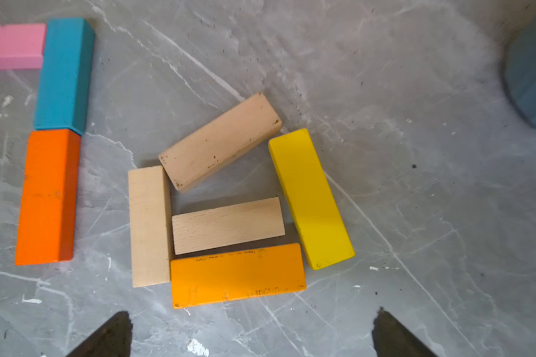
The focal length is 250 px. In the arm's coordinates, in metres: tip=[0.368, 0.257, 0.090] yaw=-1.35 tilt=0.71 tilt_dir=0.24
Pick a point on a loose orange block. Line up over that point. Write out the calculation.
Loose orange block: at (237, 276)
Going straight down, the gripper lands at: (249, 295)
Offset right in the picture ≈ -0.008 m
Offset up in the picture ≈ 0.011 m
Picture right, in the arm's axes = (cos(yaw), sin(yaw)) = (cos(-1.35), sin(-1.35)) = (0.219, -0.976)
Picture up, in the arm's axes = (-sin(yaw), cos(yaw)) = (0.976, 0.219)
Move = offset right × picture right + offset up × picture up = -0.008 × (0.219, -0.976) + 0.011 × (0.976, 0.219) = (0.009, 0.010) m
Target = tip + move = (0.368, 0.257) + (0.009, 0.010) = (0.377, 0.267) m
Distance to move = √(0.009² + 0.010²) = 0.013 m
Lined up already (within 0.02 m)? 0.013 < 0.02, so yes
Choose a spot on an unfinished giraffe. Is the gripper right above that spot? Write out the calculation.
Unfinished giraffe: at (64, 74)
Going straight down, the gripper lands at: (249, 295)
Offset right in the picture ≈ -0.148 m
Offset up in the picture ≈ 0.152 m
Picture right, in the arm's axes = (cos(yaw), sin(yaw)) = (cos(-1.35), sin(-1.35)) = (0.219, -0.976)
Picture up, in the arm's axes = (-sin(yaw), cos(yaw)) = (0.976, 0.219)
Move = offset right × picture right + offset up × picture up = -0.148 × (0.219, -0.976) + 0.152 × (0.976, 0.219) = (0.116, 0.178) m
Target = tip + move = (0.368, 0.257) + (0.116, 0.178) = (0.484, 0.435) m
Distance to move = √(0.116² + 0.178²) = 0.212 m
Lined up (within 0.02 m)? 0.212 ≥ 0.02, so no
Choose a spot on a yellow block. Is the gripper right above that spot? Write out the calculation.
Yellow block: at (310, 198)
Going straight down, the gripper lands at: (249, 295)
Offset right in the picture ≈ 0.044 m
Offset up in the picture ≈ 0.062 m
Picture right, in the arm's axes = (cos(yaw), sin(yaw)) = (cos(-1.35), sin(-1.35)) = (0.219, -0.976)
Picture up, in the arm's axes = (-sin(yaw), cos(yaw)) = (0.976, 0.219)
Move = offset right × picture right + offset up × picture up = 0.044 × (0.219, -0.976) + 0.062 × (0.976, 0.219) = (0.070, -0.029) m
Target = tip + move = (0.368, 0.257) + (0.070, -0.029) = (0.438, 0.228) m
Distance to move = √(0.070² + (-0.029)²) = 0.076 m
Lined up (within 0.02 m)? 0.076 ≥ 0.02, so no
